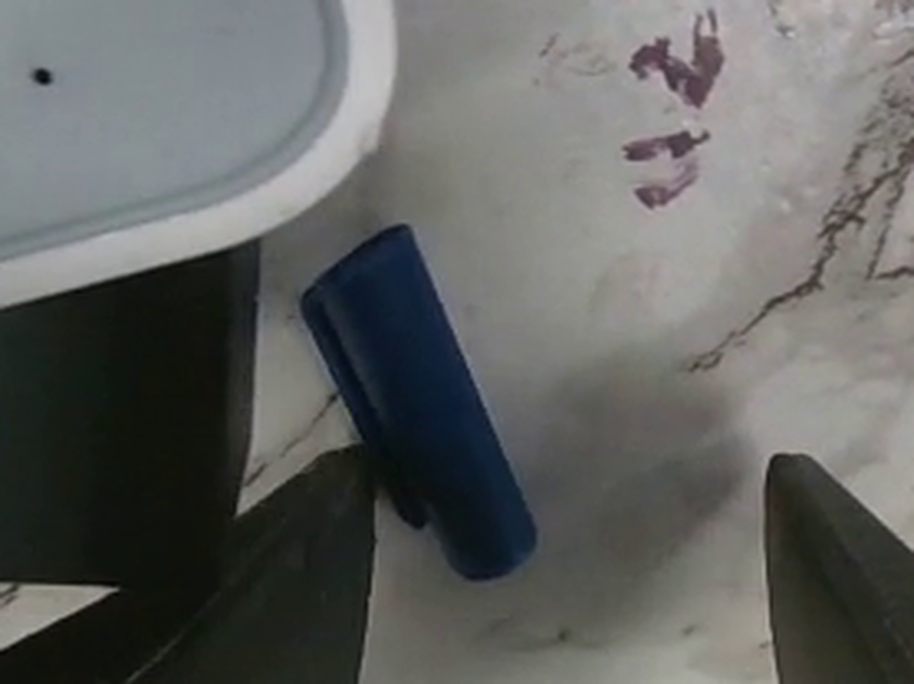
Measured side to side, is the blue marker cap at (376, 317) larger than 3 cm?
Nope
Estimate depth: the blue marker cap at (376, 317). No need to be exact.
About 14 cm
